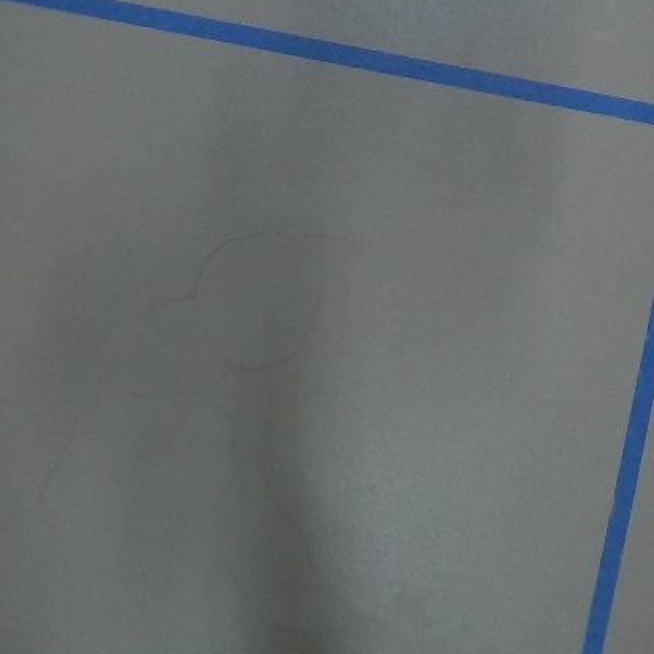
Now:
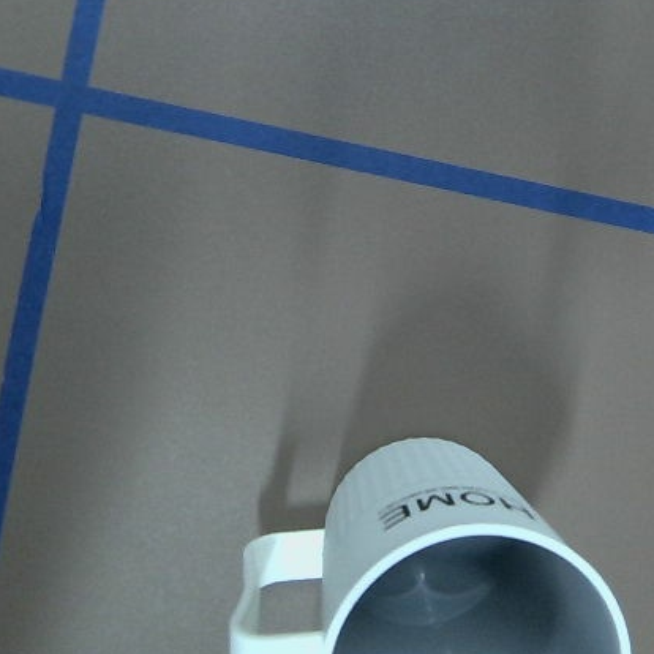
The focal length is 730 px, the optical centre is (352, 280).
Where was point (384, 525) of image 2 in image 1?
out of view
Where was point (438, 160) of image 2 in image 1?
out of view
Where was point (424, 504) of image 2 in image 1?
out of view
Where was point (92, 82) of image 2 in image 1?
out of view
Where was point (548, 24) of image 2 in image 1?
out of view
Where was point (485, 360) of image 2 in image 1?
out of view
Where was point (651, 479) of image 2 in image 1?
out of view
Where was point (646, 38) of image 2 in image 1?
out of view
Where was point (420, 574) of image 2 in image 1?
out of view
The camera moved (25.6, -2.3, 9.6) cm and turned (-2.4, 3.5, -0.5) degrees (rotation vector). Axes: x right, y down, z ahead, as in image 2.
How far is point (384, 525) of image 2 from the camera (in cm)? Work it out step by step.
Same point in image 1: out of view, so can't triangulate
Estimated depth ≈ 21.4 cm
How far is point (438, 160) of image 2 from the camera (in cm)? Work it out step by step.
Same point in image 1: out of view, so can't triangulate
Estimated depth ≈ 28.3 cm
